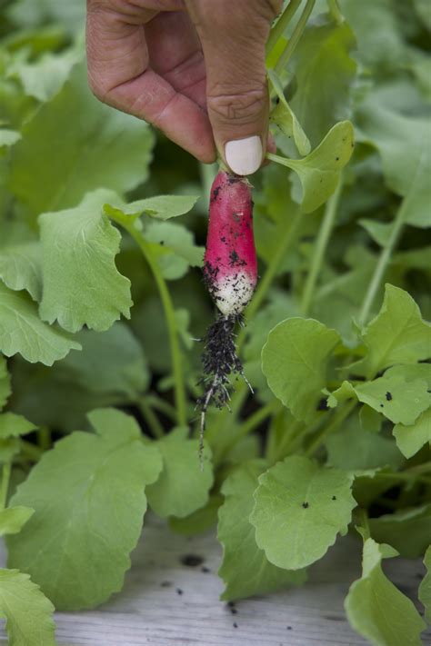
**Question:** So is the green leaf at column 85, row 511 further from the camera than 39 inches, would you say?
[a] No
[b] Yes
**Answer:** [a] No

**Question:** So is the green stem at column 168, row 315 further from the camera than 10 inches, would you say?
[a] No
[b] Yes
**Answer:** [b] Yes

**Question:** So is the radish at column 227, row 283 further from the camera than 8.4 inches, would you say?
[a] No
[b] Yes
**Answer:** [b] Yes

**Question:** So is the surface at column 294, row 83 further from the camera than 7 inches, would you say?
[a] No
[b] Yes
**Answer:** [b] Yes

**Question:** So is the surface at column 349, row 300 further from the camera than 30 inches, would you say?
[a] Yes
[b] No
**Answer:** [b] No

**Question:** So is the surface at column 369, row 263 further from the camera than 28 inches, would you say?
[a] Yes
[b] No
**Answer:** [b] No

